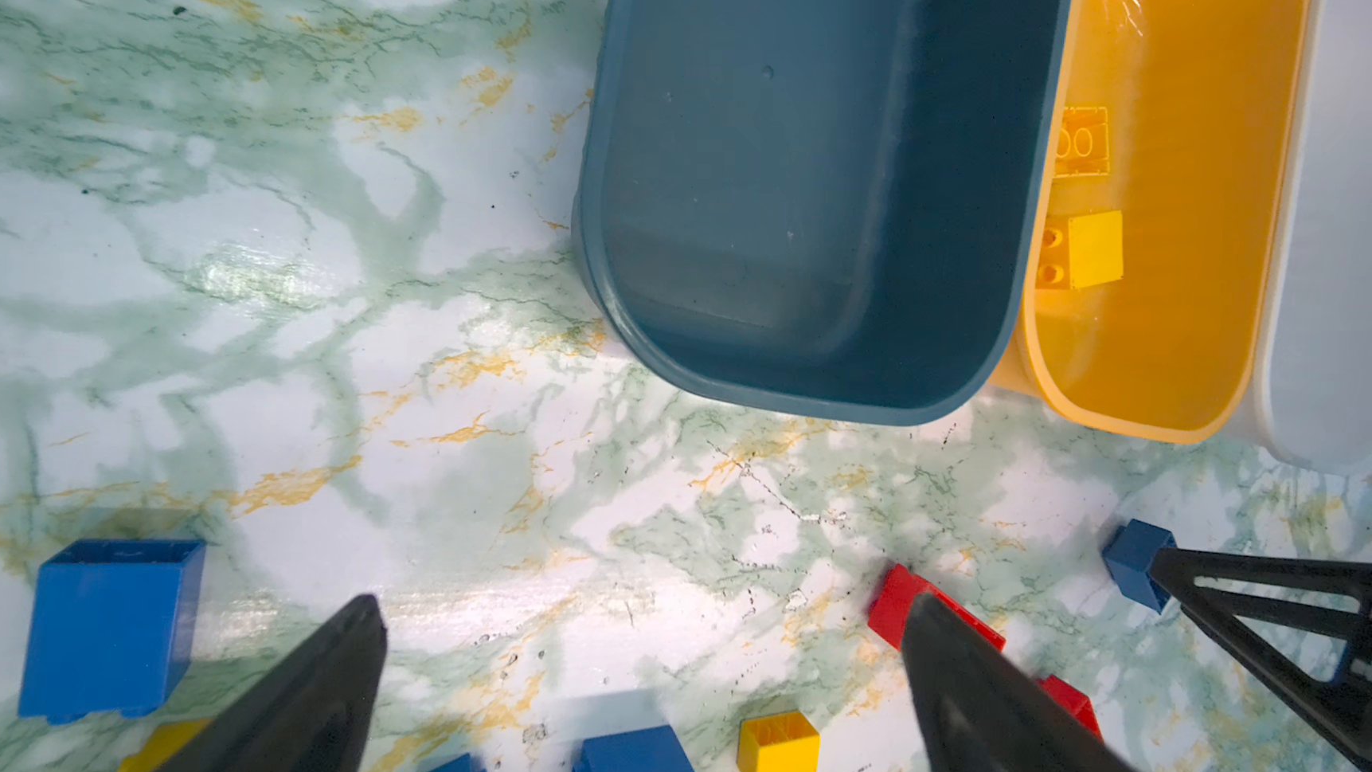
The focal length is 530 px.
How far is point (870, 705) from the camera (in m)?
0.266
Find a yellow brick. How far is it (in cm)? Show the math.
Position in the image: (779, 739)
Edge pixels: (738, 763), (819, 746)
Apparent size = sqrt((819 - 738)**2 + (763 - 746)**2) = 83 px
Actual size ~ 3.6 cm
Depth = focal length * actual size / apparent size = 530 * 3.6 / 83 = 23.0 cm
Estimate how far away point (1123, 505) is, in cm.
33.0
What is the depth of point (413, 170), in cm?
18.2
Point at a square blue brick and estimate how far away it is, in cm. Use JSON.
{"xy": [116, 590], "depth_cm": 14.8}
